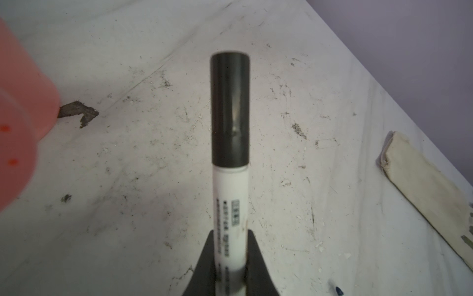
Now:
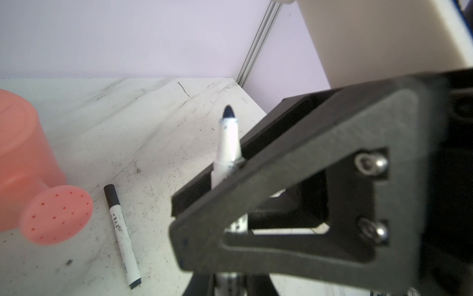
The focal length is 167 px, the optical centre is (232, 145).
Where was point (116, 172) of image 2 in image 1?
[136, 82]
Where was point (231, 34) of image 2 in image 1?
out of view
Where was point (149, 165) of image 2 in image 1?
[181, 79]
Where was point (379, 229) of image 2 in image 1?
out of view
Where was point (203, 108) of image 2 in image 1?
[254, 17]
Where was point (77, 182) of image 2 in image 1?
[79, 87]
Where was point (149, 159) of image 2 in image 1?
[182, 71]
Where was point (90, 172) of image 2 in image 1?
[98, 75]
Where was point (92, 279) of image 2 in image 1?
[101, 227]
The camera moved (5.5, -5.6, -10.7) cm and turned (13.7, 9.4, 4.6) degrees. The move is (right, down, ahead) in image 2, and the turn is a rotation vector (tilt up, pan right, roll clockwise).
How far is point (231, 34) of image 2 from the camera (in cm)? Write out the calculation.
Same point in image 1: out of view, so can't triangulate
Depth ~ 56.6 cm
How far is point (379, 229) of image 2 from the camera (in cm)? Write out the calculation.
Same point in image 1: out of view, so can't triangulate
Depth ~ 5.0 cm
